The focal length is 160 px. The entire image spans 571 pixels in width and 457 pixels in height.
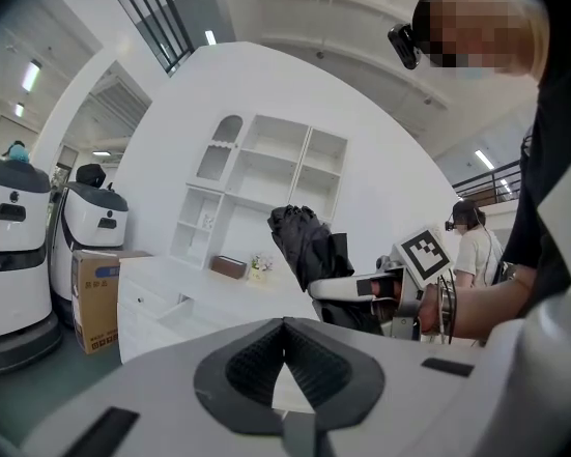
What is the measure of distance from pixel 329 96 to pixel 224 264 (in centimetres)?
185.6

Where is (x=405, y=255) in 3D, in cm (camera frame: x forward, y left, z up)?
(16.0, -14.3, -3.1)

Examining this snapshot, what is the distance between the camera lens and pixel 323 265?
8.28 inches

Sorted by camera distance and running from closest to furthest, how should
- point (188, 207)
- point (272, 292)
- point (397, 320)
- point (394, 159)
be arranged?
1. point (397, 320)
2. point (272, 292)
3. point (188, 207)
4. point (394, 159)

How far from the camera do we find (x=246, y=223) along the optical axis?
116.6cm

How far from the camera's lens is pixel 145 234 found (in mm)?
1154

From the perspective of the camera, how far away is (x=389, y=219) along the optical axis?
1.224 meters

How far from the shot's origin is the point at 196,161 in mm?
945

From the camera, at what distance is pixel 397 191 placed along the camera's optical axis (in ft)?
4.124

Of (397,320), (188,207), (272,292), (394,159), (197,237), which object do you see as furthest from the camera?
(394,159)

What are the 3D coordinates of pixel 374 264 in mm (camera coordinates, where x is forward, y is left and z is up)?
(1169, -731, -291)

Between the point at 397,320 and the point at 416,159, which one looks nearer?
the point at 397,320

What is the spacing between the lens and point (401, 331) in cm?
14.3

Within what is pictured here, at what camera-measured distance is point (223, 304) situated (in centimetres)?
55.4

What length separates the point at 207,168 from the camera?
96.8 centimetres

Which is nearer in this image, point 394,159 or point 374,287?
point 374,287

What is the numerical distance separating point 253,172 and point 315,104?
0.971m

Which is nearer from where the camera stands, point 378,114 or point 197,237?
point 197,237

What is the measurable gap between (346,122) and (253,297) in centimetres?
166.8

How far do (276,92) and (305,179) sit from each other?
1.058m

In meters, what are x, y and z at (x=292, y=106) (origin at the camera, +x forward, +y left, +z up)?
(1.309, -0.080, 1.187)

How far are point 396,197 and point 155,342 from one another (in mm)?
1770

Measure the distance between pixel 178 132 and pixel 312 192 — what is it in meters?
1.462
